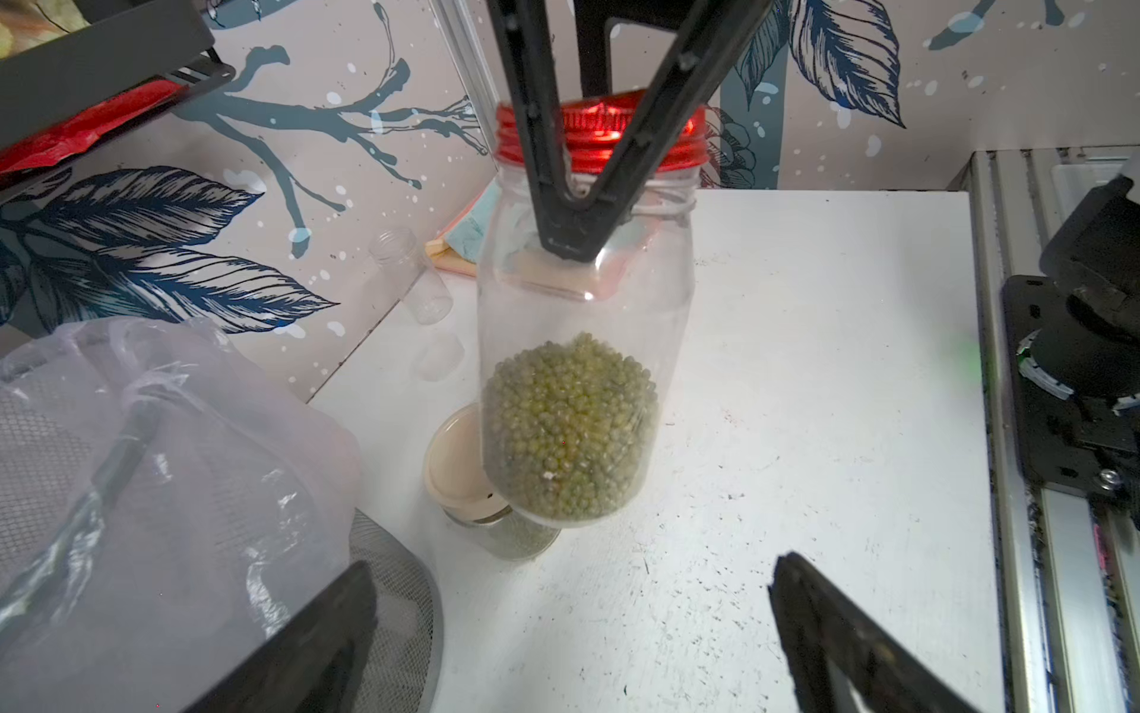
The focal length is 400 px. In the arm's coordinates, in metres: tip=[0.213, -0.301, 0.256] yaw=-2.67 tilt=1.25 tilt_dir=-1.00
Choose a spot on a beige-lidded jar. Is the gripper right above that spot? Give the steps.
Beige-lidded jar: at (468, 468)
Where the gripper would land: (670, 692)
Gap right in the image ≈ -0.110 m
Gap up in the image ≈ 0.109 m
Image right, in the arm's axes = (cos(yaw), sin(yaw)) = (cos(-2.67), sin(-2.67)) = (-0.891, -0.454)
Image up, in the arm's axes = (-sin(yaw), cos(yaw)) = (0.454, -0.891)
Move = gap right × image right + gap up × image up = -0.110 × (-0.891, -0.454) + 0.109 × (0.454, -0.891) = (0.147, -0.047) m
Goal = tip + move = (0.213, -0.301) + (0.147, -0.047) = (0.360, -0.348) m
Distance to move = √(0.147² + (-0.047)²) = 0.154 m
Lined up (within 0.02 m)? 0.154 ≥ 0.02, so no
